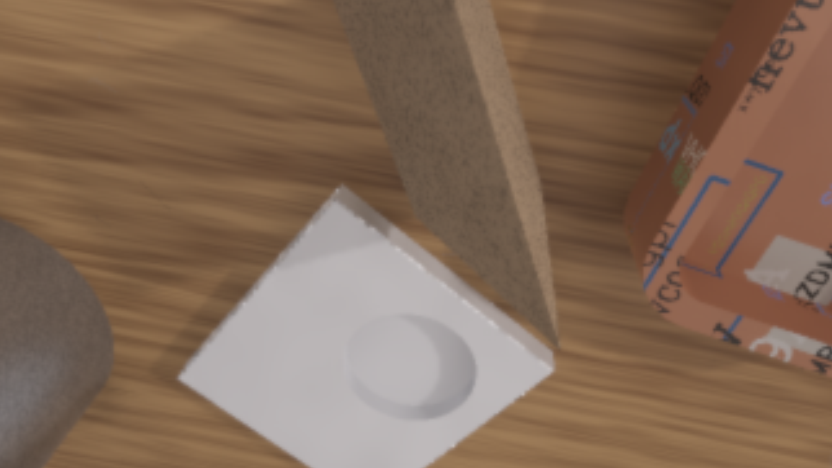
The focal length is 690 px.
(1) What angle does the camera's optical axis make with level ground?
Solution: 62°
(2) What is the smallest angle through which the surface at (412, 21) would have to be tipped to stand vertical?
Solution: 26°
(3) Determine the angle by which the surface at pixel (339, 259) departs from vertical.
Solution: 90°
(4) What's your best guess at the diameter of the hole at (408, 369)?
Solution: 0.03 m
